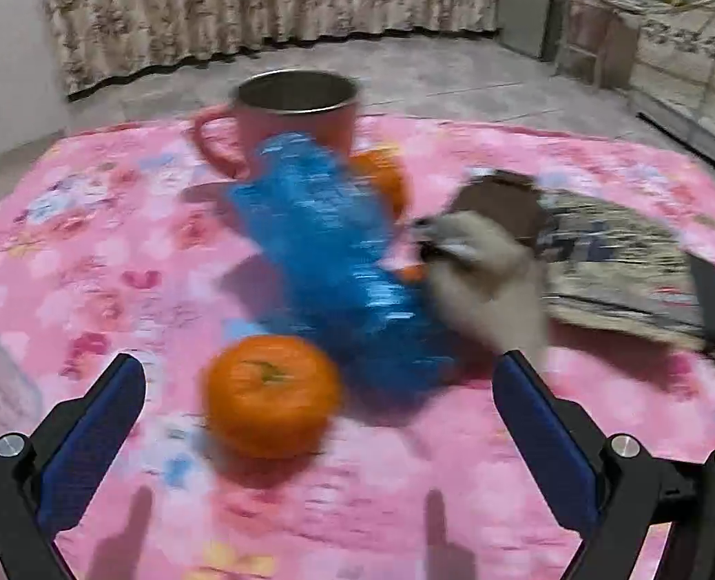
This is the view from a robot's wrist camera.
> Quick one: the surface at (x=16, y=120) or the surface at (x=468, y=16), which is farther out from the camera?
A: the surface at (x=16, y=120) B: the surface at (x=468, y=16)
B
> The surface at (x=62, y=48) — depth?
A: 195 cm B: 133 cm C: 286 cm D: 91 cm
B
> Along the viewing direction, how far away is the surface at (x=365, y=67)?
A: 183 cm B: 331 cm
A
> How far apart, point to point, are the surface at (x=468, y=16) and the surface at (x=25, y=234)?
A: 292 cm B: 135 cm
A
